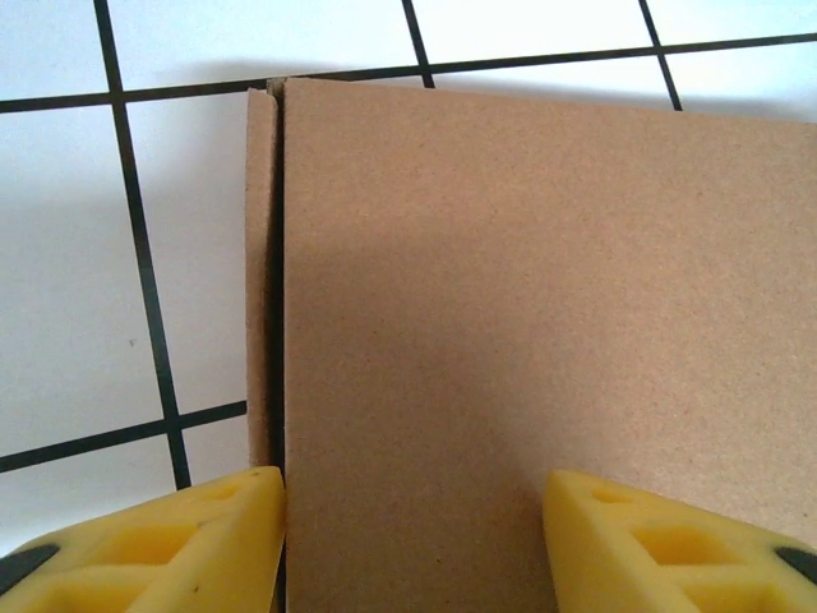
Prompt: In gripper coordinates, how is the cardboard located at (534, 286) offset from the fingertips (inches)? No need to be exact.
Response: right 1 in, then up 1 in, then forward 2 in

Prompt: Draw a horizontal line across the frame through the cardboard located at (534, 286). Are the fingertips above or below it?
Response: below

